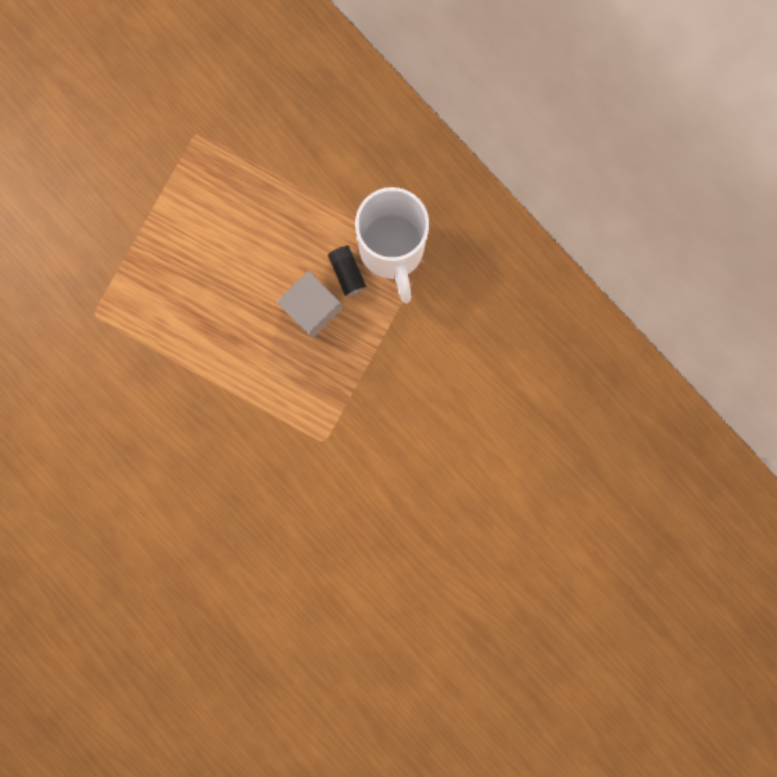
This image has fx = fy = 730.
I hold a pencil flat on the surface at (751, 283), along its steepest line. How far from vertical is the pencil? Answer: 0°
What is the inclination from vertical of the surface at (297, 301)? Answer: 90°
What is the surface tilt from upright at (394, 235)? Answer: 90°
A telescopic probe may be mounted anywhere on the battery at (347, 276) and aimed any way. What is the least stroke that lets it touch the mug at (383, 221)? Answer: 8 millimeters
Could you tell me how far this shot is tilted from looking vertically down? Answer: 2°
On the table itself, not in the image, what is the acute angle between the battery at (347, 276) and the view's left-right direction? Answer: 67°
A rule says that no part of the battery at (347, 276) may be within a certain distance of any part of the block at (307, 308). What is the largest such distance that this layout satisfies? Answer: 10 millimeters
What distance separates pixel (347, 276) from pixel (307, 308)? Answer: 60 millimeters
